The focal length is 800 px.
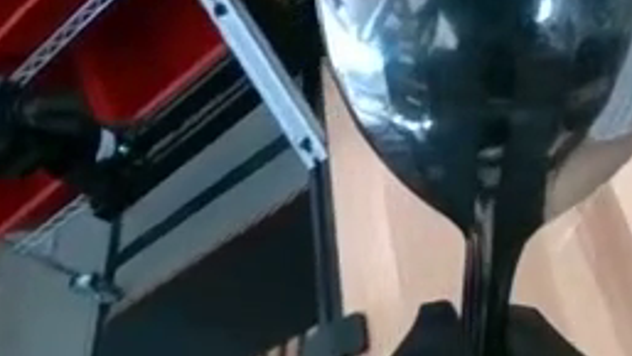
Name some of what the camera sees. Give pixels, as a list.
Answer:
- spoon (478, 283)

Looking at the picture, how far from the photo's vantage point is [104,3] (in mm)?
1672

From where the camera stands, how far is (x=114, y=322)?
243.8cm

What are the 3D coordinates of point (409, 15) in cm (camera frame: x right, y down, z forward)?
(1.0, -1.7, 8.3)

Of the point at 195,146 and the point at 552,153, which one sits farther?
the point at 195,146

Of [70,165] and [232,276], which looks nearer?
[70,165]

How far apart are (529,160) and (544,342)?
0.023 meters

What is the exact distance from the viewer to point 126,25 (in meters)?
1.901

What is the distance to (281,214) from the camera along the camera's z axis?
2058mm

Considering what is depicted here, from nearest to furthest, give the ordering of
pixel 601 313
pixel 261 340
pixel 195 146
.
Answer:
pixel 601 313 < pixel 195 146 < pixel 261 340

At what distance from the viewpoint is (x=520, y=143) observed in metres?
0.079

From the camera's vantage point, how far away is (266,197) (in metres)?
2.156

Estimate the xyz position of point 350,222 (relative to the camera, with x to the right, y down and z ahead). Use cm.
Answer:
(2.4, 2.9, 52.8)

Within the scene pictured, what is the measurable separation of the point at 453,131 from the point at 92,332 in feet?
8.451

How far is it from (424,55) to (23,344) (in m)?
2.965

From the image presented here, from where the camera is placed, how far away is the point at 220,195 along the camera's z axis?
92.16 inches

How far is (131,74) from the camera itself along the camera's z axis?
1931 mm
